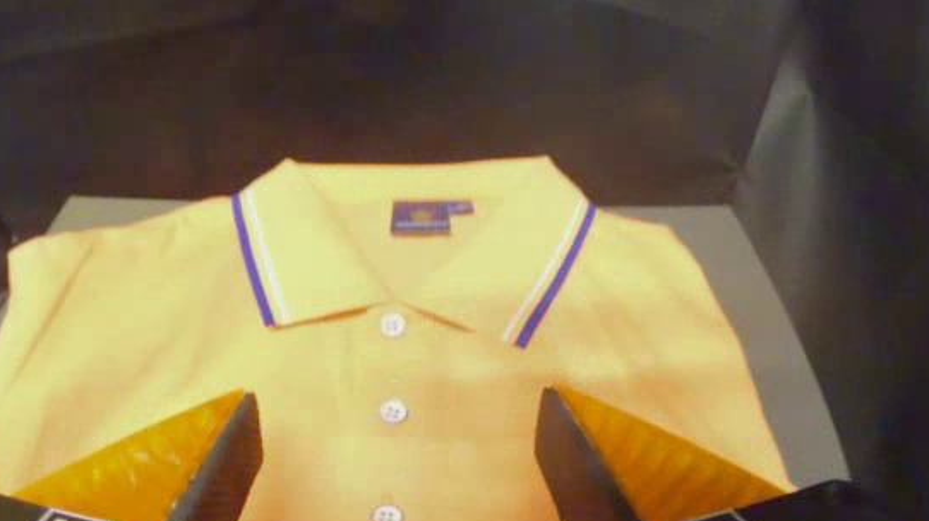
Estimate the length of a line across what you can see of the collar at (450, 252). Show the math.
Actual size ≈ 13.2 cm
Edges: (243, 255), (580, 251)
Apparent size = √((580 − 243)² + (255 − 251)²) = 337 px
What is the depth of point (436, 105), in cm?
63.6
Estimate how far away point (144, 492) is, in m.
0.086
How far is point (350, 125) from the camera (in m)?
0.645
